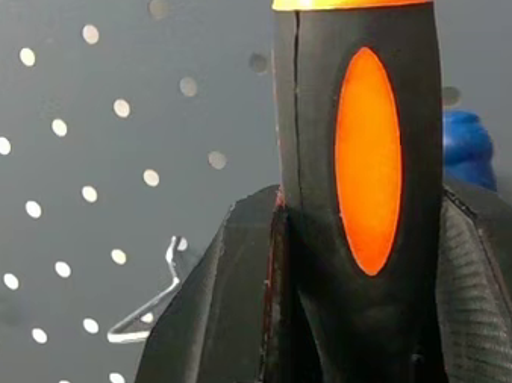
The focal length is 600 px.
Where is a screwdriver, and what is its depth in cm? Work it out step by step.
Pixel: (355, 50)
Edges: (285, 199), (441, 195)
Size in the image = √((441 − 285)² + (199 − 195)²) = 156 px
True size ≈ 2.3 cm
Distance = focal length × true size / size in the image = 600 × 2.3 / 156 = 8.8 cm
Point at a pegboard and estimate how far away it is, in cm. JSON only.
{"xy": [49, 96], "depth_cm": 19.9}
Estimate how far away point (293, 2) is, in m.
0.083
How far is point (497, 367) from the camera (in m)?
0.066
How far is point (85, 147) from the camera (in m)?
0.204
